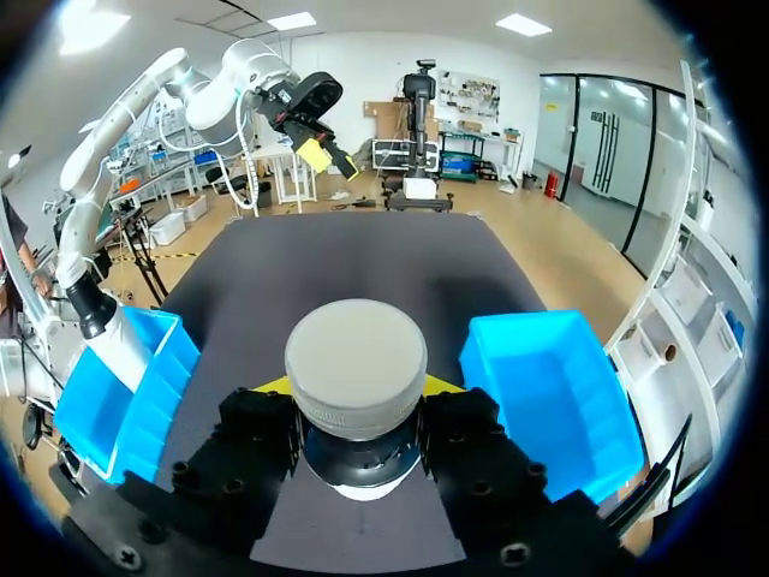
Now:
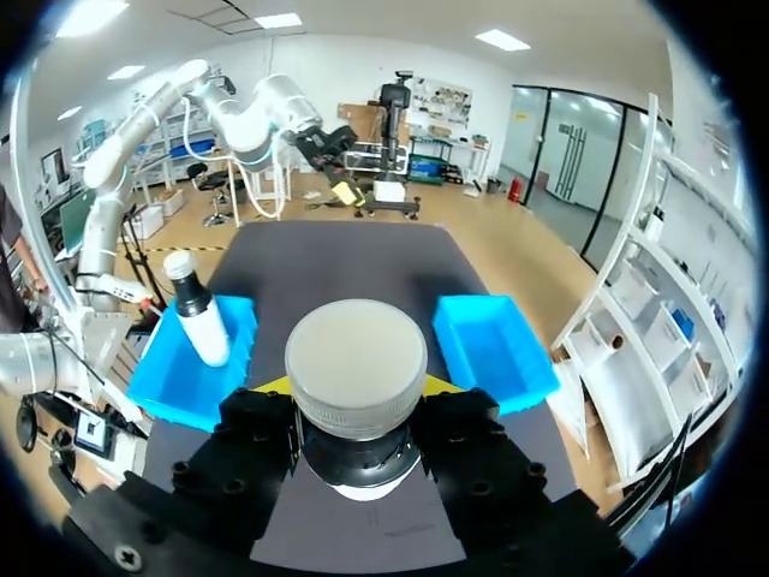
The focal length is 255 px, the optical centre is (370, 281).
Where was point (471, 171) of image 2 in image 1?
[505, 167]
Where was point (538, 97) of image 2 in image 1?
[567, 86]
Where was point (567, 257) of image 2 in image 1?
[609, 255]
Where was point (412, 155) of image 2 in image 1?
[443, 152]
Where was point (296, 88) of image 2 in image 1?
[266, 49]
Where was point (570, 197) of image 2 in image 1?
[607, 190]
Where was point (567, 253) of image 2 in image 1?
[608, 250]
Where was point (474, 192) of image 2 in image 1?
[509, 189]
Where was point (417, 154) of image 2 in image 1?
[448, 150]
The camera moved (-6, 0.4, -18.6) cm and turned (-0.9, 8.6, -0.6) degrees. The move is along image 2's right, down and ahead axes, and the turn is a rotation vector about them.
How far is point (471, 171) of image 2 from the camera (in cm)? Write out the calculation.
Same point in image 1: (505, 167)
Lens distortion: too large to triangulate
Depth by eye ≈ 420.8 cm
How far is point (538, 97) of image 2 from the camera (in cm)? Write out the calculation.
Same point in image 1: (567, 86)
Lens distortion: too large to triangulate
Depth by eye ≈ 282.9 cm
